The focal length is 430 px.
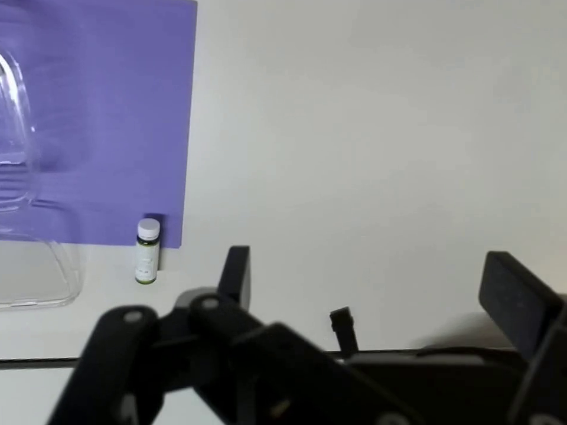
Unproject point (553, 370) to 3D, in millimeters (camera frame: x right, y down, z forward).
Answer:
(53, 31, 84)

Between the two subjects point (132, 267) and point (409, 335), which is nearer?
point (132, 267)

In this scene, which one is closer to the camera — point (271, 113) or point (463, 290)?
point (271, 113)

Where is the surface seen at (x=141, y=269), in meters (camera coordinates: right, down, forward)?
(-0.157, 0.063, 0.479)

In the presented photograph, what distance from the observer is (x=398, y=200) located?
1.711 ft

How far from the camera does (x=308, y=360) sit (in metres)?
0.09

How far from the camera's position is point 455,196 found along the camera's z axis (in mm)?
533

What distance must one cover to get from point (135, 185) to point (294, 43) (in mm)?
212

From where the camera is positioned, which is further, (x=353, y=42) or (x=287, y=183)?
(x=287, y=183)

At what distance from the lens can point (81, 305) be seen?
0.52m

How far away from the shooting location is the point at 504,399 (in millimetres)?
85

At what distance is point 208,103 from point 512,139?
0.35 metres

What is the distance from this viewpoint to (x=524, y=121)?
19.40 inches

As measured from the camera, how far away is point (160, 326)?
0.11 metres

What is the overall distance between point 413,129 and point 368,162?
0.06 metres

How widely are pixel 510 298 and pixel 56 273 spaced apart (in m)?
0.48

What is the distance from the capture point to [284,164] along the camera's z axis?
1.535ft
